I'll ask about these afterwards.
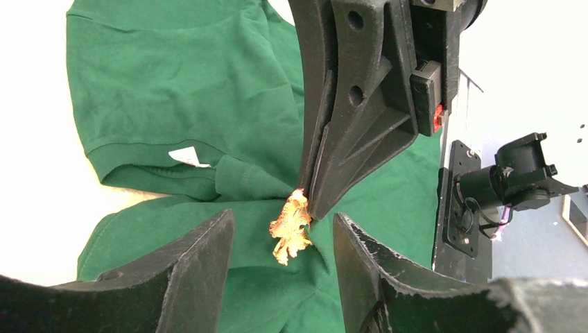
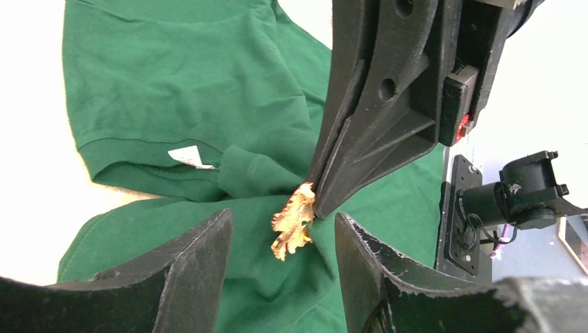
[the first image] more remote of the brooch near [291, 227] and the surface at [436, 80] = brooch near [291, 227]
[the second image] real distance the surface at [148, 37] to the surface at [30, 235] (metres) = 0.20
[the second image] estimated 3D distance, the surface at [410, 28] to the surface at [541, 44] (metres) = 0.60
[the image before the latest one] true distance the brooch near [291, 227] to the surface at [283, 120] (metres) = 0.14
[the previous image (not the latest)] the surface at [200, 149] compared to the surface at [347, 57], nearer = surface at [347, 57]
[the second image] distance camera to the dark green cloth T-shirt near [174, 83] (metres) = 0.29
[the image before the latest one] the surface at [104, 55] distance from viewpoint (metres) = 0.29
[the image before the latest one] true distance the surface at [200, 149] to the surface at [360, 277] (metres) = 0.23
